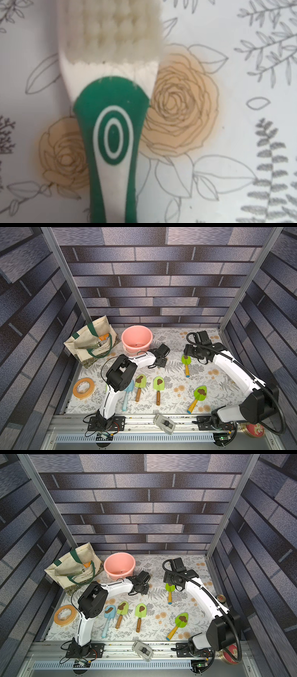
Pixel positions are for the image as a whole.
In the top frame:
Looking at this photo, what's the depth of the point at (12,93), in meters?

Roughly 0.092 m.

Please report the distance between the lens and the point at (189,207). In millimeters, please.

Roughly 107 mm.

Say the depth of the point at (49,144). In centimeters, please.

It's about 9.6 cm away.

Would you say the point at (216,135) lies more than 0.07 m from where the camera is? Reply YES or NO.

YES.

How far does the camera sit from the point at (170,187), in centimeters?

The depth is 10.5 cm.

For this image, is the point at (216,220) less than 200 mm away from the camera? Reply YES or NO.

YES.

